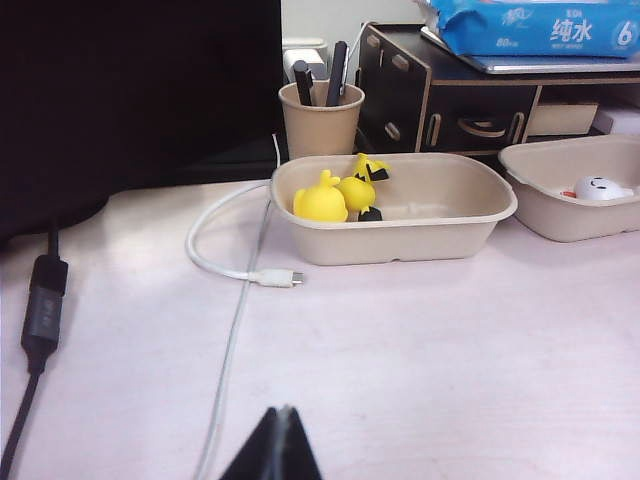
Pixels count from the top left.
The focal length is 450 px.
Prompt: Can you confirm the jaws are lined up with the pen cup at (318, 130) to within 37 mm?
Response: Yes

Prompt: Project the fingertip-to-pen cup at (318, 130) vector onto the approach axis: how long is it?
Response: About 310 mm along the axis.

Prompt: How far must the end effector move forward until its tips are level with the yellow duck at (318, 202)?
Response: Approximately 238 mm.

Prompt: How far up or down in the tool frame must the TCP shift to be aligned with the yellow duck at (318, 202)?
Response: It's 56 mm down.

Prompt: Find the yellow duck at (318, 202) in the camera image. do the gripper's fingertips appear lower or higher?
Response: In the camera image, the gripper's fingertips appear lower than the yellow duck at (318, 202).

